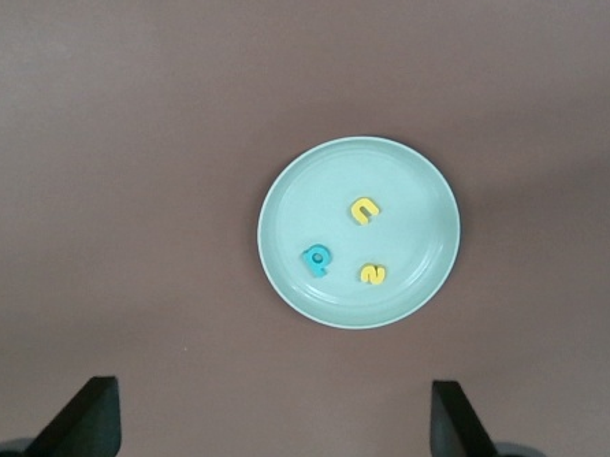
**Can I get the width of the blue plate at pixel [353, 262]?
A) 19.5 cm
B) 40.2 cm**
A) 19.5 cm

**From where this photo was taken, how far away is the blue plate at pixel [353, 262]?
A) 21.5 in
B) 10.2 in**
A) 21.5 in

